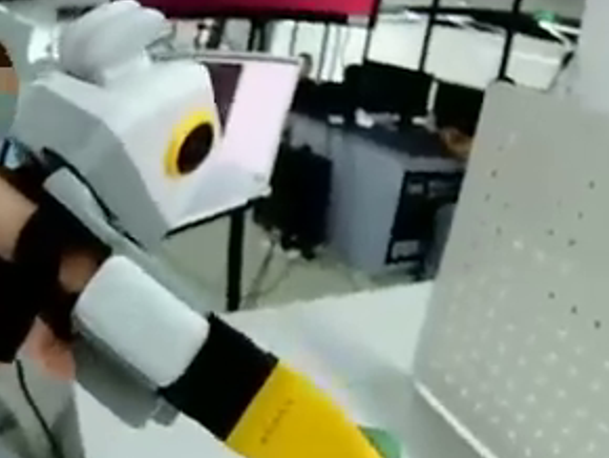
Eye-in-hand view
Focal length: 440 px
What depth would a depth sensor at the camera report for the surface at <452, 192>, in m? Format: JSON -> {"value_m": 2.59}
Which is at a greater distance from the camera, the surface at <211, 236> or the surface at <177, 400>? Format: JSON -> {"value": "surface at <211, 236>"}
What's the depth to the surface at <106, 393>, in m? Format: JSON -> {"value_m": 0.11}
